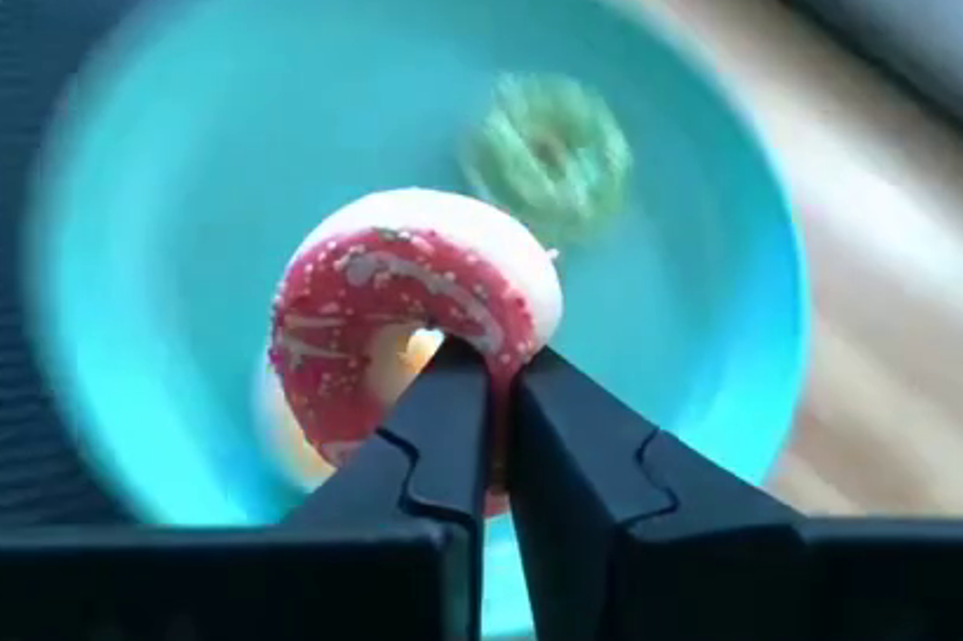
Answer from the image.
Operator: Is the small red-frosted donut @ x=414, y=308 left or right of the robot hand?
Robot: Confirmed: left.
